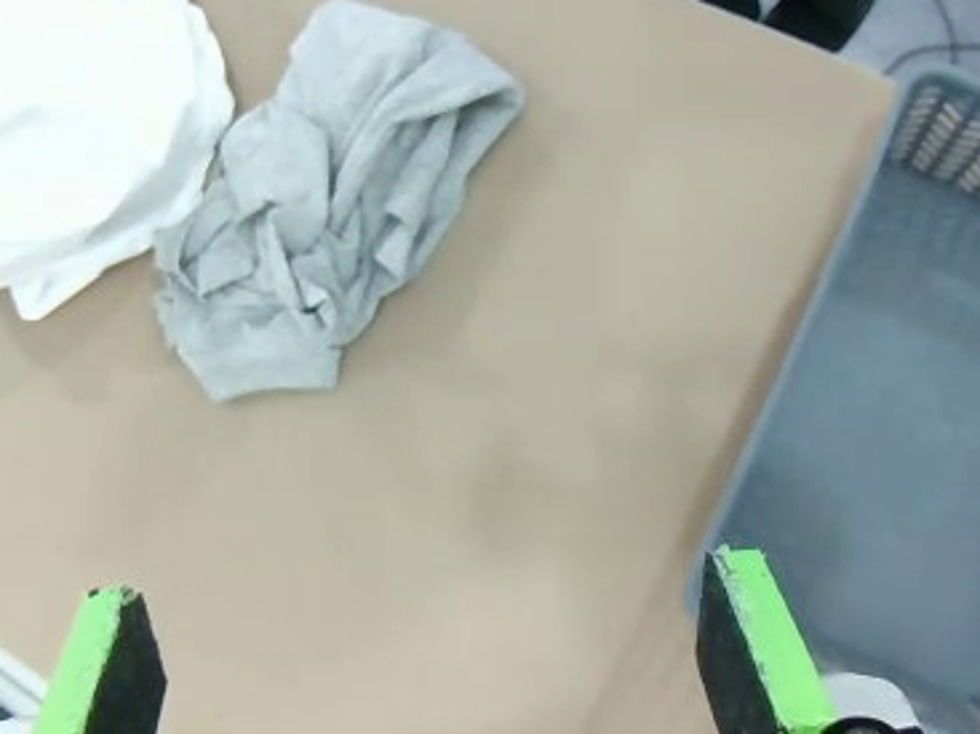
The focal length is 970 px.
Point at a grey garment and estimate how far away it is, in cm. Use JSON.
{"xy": [337, 188], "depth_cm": 55.6}
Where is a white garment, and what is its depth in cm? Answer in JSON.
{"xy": [17, 148], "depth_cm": 51.7}
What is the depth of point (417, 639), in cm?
56.8
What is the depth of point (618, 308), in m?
0.573
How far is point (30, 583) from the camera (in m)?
0.617
